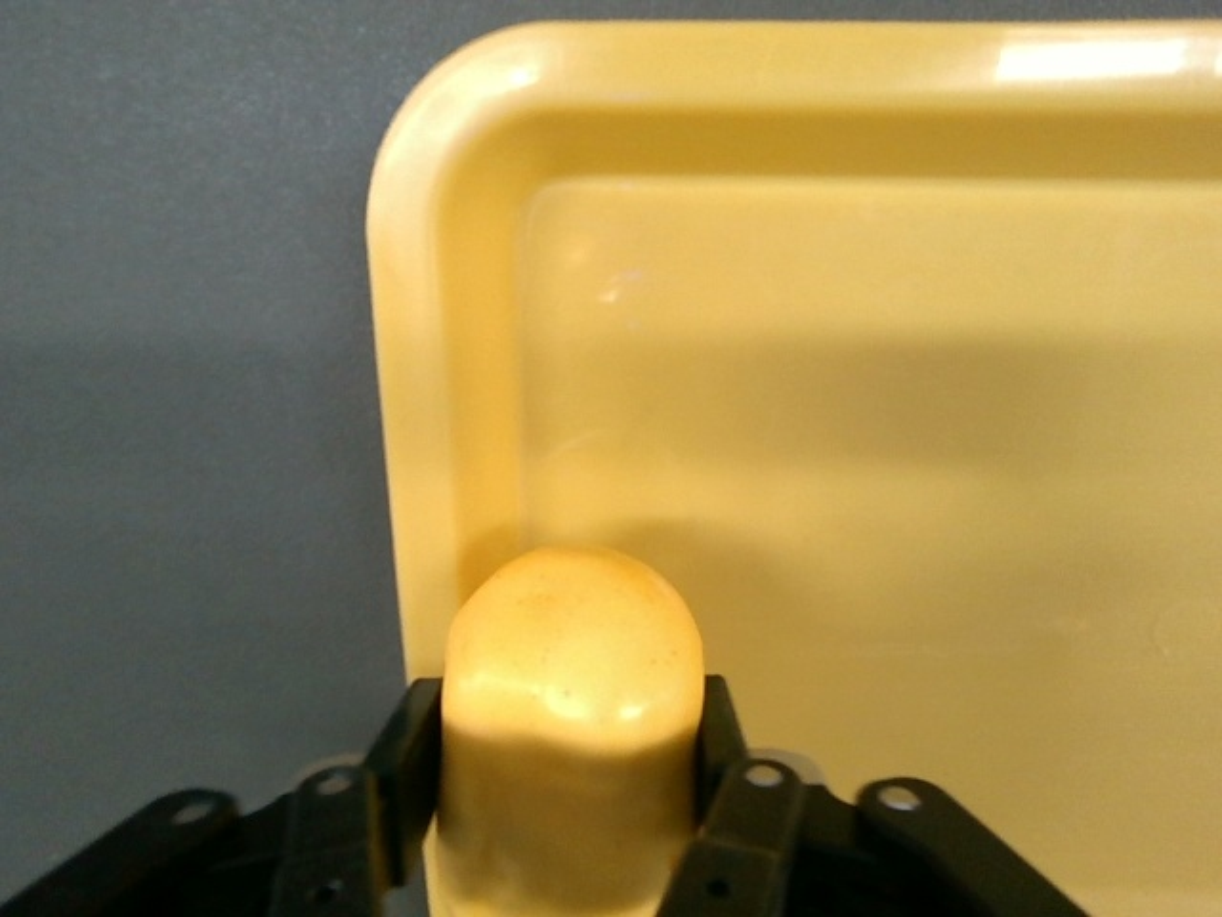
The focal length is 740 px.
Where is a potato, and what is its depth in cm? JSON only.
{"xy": [573, 650], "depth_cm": 13.2}
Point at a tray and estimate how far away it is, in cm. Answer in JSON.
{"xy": [860, 383], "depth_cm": 17.4}
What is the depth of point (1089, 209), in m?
0.161
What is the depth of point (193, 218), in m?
0.170
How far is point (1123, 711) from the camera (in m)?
0.198
